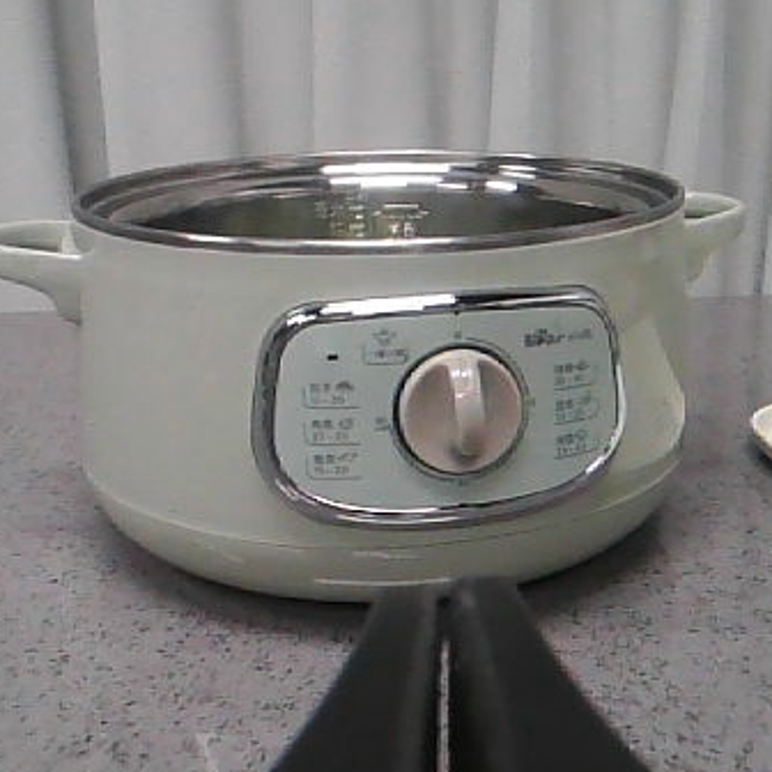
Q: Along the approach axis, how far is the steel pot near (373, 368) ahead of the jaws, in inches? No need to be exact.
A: 9 inches.
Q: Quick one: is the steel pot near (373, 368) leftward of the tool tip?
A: Yep.
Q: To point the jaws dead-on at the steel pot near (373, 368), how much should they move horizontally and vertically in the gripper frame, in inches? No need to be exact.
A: 1 inch to the left, 2 inches down.
